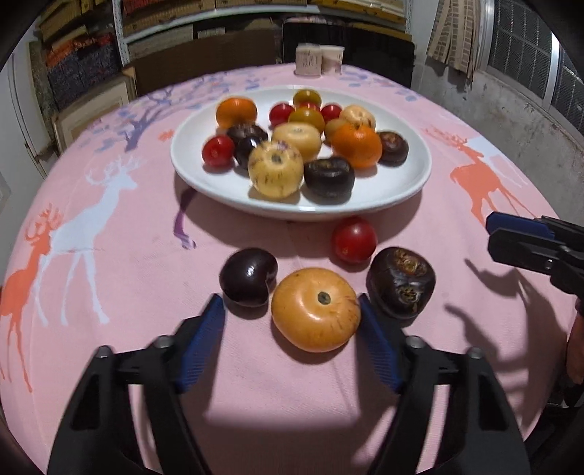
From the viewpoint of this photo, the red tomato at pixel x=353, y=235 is 12.9 centimetres away.
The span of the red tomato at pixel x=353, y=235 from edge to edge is 2.8 centimetres.
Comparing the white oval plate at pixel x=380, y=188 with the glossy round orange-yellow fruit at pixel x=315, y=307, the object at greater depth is the white oval plate.
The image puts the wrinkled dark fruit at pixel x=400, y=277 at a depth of 11.2 centimetres.
